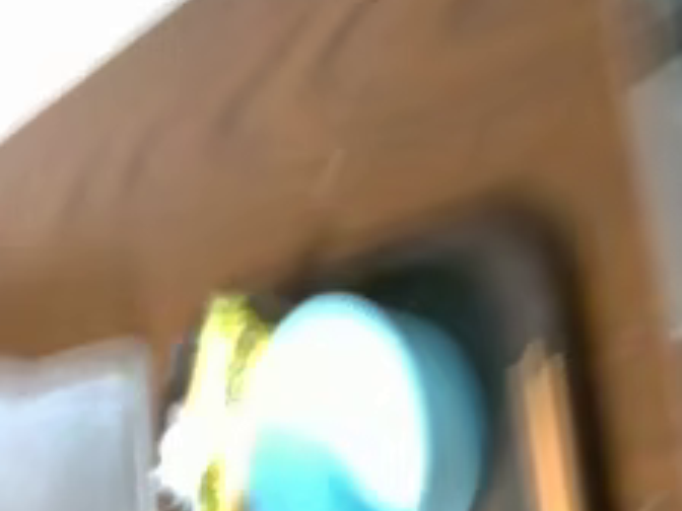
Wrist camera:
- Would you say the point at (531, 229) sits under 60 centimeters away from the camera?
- yep
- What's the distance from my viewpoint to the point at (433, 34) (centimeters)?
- roughly 45.3 centimeters
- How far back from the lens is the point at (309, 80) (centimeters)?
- roughly 52.8 centimeters
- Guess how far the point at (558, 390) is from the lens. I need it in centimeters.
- roughly 37.7 centimeters
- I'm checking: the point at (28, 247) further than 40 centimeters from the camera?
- yep
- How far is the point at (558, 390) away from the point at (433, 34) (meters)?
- roughly 0.176 meters
